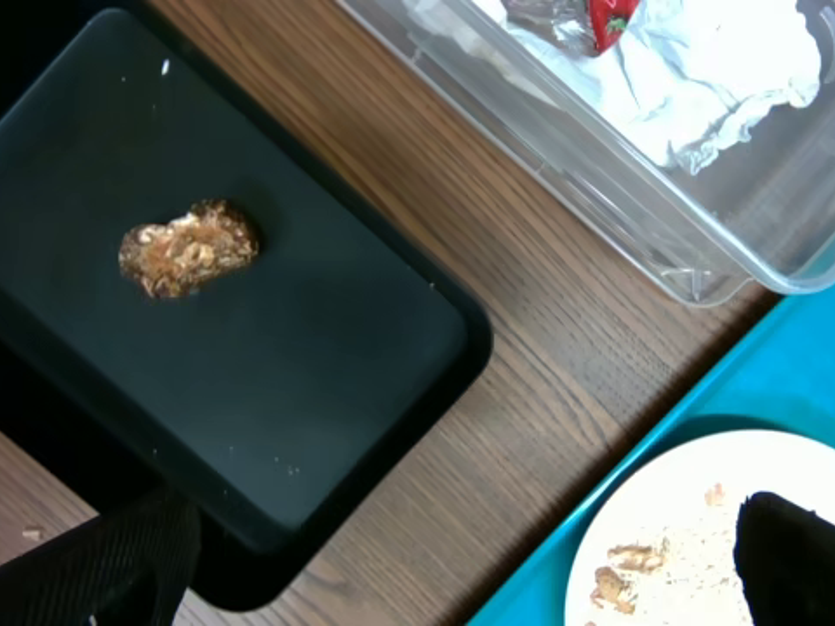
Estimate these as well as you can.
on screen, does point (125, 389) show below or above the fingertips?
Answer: above
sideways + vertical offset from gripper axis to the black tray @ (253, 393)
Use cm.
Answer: left 11.4 and down 9.6
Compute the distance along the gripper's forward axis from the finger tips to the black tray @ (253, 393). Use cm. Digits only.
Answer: 17.7
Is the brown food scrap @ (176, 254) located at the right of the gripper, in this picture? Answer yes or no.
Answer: no
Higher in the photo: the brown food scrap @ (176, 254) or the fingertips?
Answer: the brown food scrap @ (176, 254)
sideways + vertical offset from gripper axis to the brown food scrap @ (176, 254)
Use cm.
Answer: left 14.2 and down 2.2
